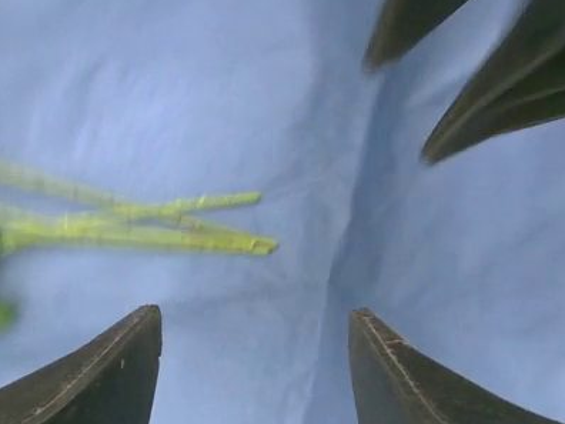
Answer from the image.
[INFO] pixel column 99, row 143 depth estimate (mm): 415
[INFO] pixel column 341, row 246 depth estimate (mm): 426
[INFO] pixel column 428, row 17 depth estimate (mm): 239
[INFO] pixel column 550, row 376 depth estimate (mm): 427
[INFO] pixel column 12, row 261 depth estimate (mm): 385
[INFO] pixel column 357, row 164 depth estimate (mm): 445
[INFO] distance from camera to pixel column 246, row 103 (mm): 442
